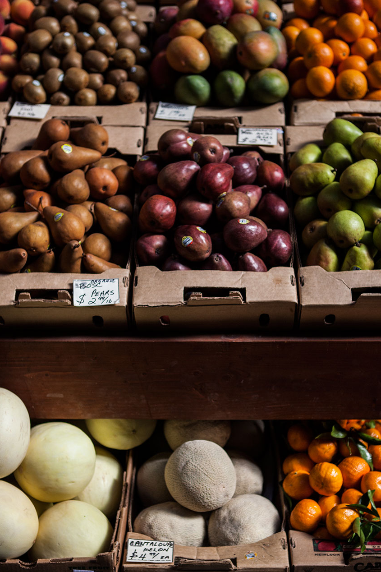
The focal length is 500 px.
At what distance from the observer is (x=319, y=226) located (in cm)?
149

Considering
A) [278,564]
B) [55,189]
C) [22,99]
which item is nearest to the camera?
[278,564]

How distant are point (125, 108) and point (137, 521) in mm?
1448

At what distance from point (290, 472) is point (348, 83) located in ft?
4.60

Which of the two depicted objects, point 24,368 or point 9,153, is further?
point 9,153

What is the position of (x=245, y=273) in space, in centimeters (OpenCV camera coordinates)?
(15, -3, 138)

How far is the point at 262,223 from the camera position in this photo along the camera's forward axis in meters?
1.47

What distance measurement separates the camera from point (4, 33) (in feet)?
7.53

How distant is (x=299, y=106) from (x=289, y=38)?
0.41m

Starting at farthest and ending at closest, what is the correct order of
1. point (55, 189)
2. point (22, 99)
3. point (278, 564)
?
point (22, 99), point (55, 189), point (278, 564)

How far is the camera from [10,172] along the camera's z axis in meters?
1.67

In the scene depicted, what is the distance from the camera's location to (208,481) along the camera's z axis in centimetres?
143

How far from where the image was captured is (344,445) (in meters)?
1.55

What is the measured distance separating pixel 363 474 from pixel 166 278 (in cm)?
83

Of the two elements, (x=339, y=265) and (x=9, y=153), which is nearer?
(x=339, y=265)

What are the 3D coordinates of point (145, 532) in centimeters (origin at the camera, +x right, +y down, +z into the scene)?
(-13, 71, 143)

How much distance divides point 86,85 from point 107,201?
0.67 meters

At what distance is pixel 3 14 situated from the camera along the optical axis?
7.55 ft

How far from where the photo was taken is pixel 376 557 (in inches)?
51.1

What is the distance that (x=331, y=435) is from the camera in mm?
1558

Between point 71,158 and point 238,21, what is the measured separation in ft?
3.07

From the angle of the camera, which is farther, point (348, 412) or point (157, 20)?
point (157, 20)

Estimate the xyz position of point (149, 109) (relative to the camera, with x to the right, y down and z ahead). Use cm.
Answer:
(-16, -68, 196)
